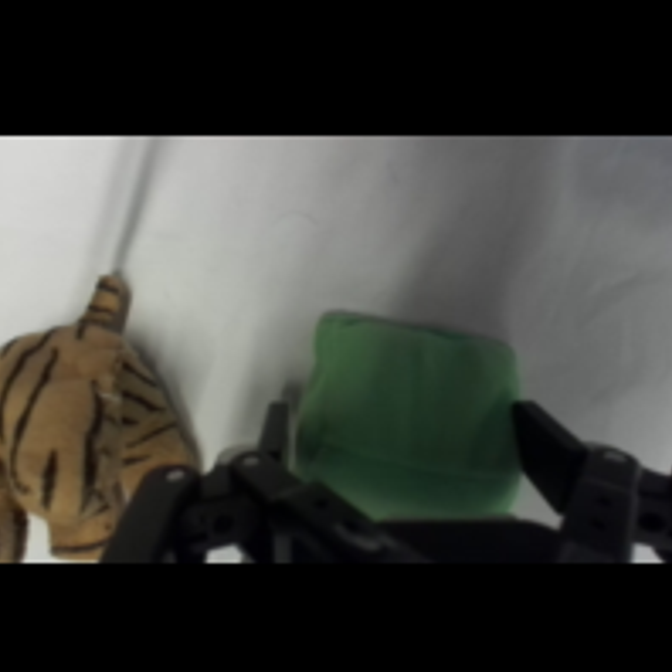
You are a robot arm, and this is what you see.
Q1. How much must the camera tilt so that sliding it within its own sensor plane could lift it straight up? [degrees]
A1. 86°.

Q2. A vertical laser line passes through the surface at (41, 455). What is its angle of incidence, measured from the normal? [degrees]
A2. 34°.

